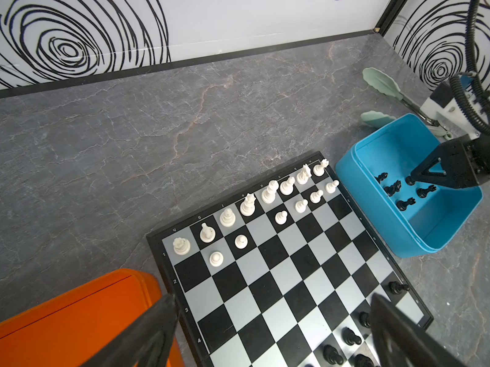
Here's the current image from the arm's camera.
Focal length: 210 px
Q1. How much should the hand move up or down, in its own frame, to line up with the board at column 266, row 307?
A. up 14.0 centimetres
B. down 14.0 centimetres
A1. B. down 14.0 centimetres

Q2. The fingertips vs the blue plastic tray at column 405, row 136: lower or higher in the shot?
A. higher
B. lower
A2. B. lower

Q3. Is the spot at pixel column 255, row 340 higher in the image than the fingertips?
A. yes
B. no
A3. B. no

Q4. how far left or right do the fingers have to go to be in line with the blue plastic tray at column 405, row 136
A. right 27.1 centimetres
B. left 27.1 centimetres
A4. A. right 27.1 centimetres

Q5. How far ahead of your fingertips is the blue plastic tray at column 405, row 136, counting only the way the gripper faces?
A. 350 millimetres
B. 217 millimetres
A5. A. 350 millimetres

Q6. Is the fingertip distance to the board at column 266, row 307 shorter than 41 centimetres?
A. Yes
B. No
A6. A. Yes

